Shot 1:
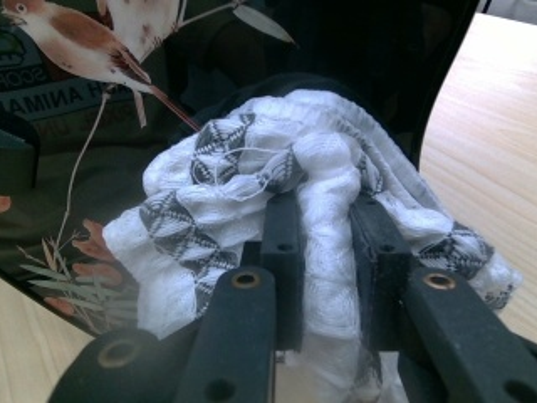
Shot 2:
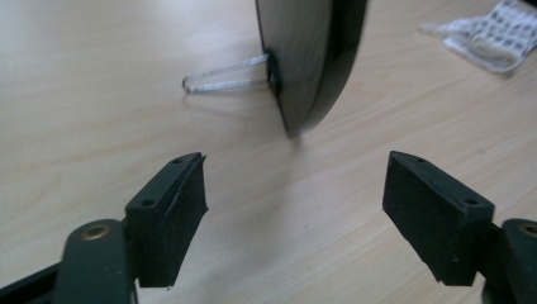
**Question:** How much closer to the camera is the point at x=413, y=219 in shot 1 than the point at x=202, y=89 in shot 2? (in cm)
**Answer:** 13.0

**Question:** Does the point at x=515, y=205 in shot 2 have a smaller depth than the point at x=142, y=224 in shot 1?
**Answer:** Nope.

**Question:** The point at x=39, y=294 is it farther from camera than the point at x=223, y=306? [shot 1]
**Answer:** Yep.

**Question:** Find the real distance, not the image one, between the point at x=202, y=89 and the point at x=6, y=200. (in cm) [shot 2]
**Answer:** 14.1

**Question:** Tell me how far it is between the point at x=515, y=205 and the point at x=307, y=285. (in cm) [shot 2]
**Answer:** 17.3

